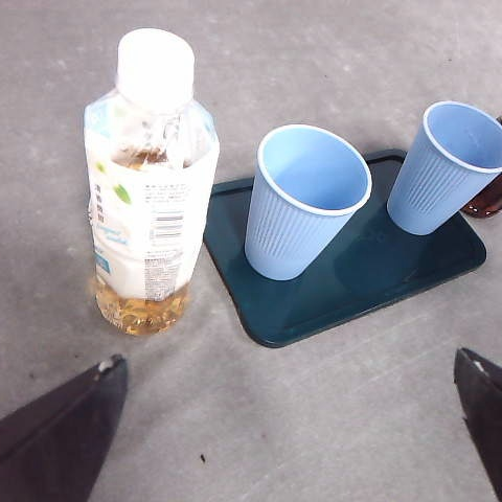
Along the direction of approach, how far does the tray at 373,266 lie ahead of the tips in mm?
287
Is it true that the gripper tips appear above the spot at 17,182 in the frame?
no
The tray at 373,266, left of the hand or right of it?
right
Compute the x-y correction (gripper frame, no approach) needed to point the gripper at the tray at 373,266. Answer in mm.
72 to the right, 89 down
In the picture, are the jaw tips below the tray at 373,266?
yes
